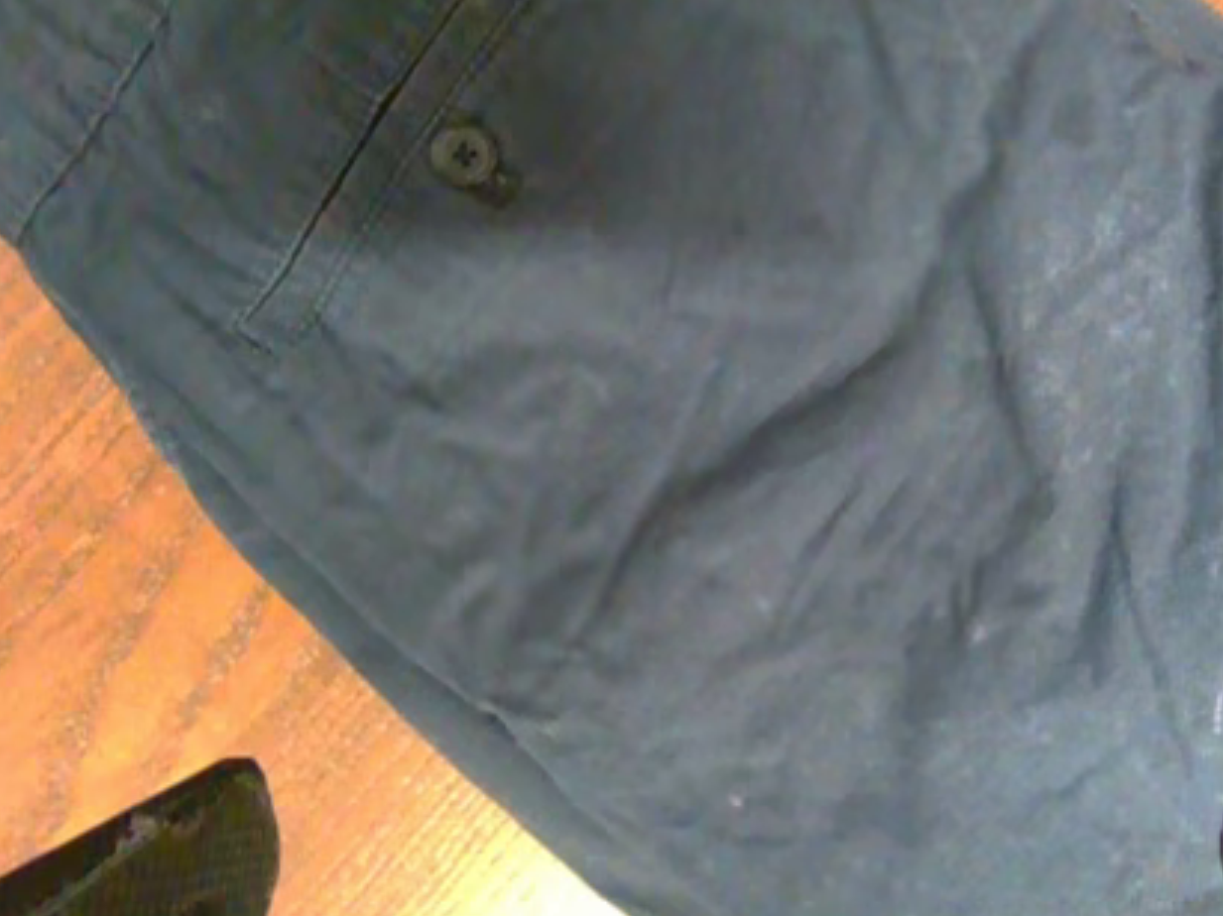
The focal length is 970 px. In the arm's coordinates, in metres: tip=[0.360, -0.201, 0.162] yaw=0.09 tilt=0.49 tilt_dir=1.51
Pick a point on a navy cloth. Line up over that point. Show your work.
Navy cloth: pixel (906, 420)
Where the gripper would land: (694, 650)
Error right in the picture ~ 0.054 m
Error up in the picture ~ 0.059 m
Picture right, in the arm's axes = (cos(yaw), sin(yaw)) = (cos(0.09), sin(0.09)) = (0.996, 0.090)
Picture up, in the arm's axes = (-sin(yaw), cos(yaw)) = (-0.090, 0.996)
Move = error right * picture right + error up * picture up = 0.054 * (0.996, 0.090) + 0.059 * (-0.090, 0.996) = (0.048, 0.064) m
Goal = tip + move = (0.360, -0.201) + (0.048, 0.064) = (0.408, -0.137) m
Distance to move = sqrt(0.048**2 + 0.064**2) = 0.080 m
Lined up before the move (within 0.02 m)? 0.080 >= 0.02, so no
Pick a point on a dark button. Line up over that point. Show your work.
Dark button: pixel (462, 144)
Where the gripper would land: (694, 650)
Error right in the picture ~ -0.059 m
Error up in the picture ~ 0.125 m
Picture right, in the arm's axes = (cos(yaw), sin(yaw)) = (cos(0.09), sin(0.09)) = (0.996, 0.090)
Picture up, in the arm's axes = (-sin(yaw), cos(yaw)) = (-0.090, 0.996)
Move = error right * picture right + error up * picture up = -0.059 * (0.996, 0.090) + 0.125 * (-0.090, 0.996) = (-0.070, 0.119) m
Goal = tip + move = (0.360, -0.201) + (-0.070, 0.119) = (0.290, -0.082) m
Distance to move = sqrt((-0.070)**2 + 0.119**2) = 0.138 m
Lined up before the move (within 0.02 m)? 0.138 >= 0.02, so no
